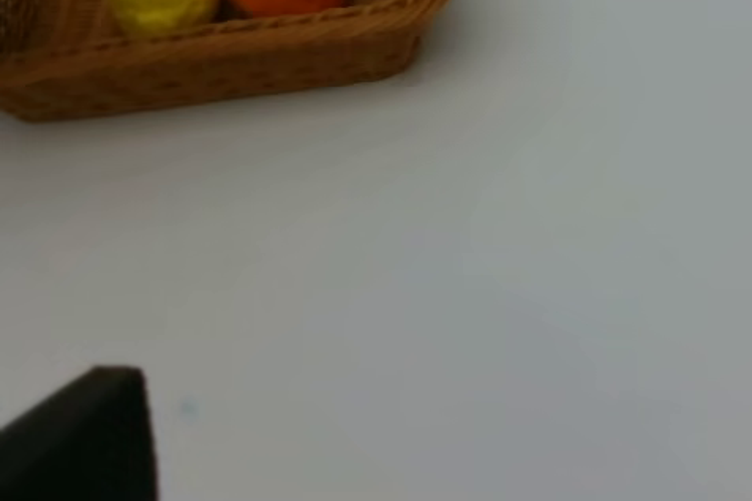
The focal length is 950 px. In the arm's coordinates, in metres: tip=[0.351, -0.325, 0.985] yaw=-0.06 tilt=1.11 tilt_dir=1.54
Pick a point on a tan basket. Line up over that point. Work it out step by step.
Tan basket: at (239, 52)
Where the gripper would land: below the picture
Offset right in the picture ≈ -0.150 m
Offset up in the picture ≈ 0.311 m
Picture right, in the arm's axes = (cos(yaw), sin(yaw)) = (cos(-0.06), sin(-0.06)) = (0.998, -0.060)
Picture up, in the arm's axes = (-sin(yaw), cos(yaw)) = (0.060, 0.998)
Move = offset right · picture right + offset up · picture up = -0.150 · (0.998, -0.060) + 0.311 · (0.060, 0.998) = (-0.131, 0.319) m
Goal = tip + move = (0.351, -0.325) + (-0.131, 0.319) = (0.220, -0.006) m
Distance to move = √((-0.131)² + 0.319²) = 0.345 m
Lined up to begin with (within 0.02 m)? 0.345 ≥ 0.02, so no
